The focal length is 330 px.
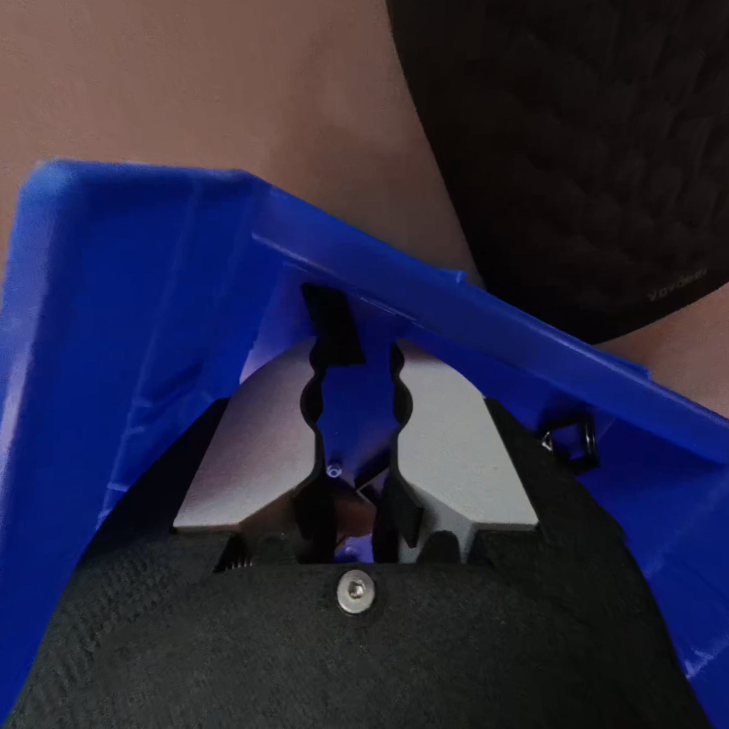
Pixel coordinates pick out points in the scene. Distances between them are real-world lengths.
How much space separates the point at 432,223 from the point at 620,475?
0.15m

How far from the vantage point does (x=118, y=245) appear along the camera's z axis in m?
0.05

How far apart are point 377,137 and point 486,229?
0.06 m

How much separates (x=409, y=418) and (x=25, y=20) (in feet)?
0.58

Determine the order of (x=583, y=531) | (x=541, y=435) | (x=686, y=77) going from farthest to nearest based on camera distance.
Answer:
(x=541, y=435) > (x=686, y=77) > (x=583, y=531)

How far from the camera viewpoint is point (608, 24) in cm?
10.8

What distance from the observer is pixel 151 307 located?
2.37 inches

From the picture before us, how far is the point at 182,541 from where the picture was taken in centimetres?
5.9

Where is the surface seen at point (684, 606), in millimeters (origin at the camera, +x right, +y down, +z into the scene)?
(123, 93, 127)

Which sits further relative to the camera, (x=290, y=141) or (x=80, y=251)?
(x=290, y=141)

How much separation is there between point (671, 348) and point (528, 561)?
0.17 meters

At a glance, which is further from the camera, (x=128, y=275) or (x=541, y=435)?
(x=541, y=435)

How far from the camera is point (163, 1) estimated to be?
10.6cm

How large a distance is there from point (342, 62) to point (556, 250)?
0.344 feet

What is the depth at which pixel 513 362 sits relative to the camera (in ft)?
0.35

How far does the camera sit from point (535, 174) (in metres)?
0.12

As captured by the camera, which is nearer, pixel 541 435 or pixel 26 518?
pixel 26 518

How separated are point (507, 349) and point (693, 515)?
0.377 feet

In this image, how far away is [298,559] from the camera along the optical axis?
0.534 feet

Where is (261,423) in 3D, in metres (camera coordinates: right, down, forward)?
(-0.027, 0.015, 0.085)

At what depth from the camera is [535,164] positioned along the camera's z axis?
11.9 centimetres

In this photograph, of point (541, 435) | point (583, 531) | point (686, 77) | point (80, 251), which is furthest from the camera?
point (541, 435)

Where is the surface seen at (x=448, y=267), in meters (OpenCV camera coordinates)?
(0.036, -0.042, 0.143)
